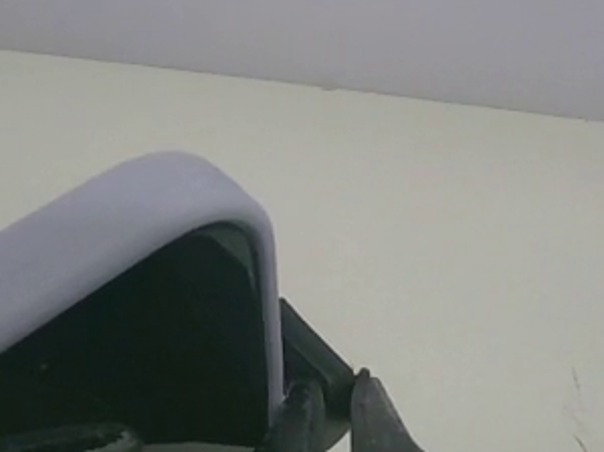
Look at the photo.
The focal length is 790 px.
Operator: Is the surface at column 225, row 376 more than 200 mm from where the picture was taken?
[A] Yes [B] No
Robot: B
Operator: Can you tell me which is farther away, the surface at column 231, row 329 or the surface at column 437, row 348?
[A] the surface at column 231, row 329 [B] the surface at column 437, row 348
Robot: B
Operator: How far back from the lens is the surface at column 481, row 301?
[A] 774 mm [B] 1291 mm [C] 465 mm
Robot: C
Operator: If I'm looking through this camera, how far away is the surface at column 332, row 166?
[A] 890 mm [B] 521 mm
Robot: B
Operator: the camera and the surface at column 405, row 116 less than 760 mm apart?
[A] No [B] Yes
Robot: B
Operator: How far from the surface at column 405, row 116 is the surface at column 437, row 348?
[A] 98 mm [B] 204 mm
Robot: B
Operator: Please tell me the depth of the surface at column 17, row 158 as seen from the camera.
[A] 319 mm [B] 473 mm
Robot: B
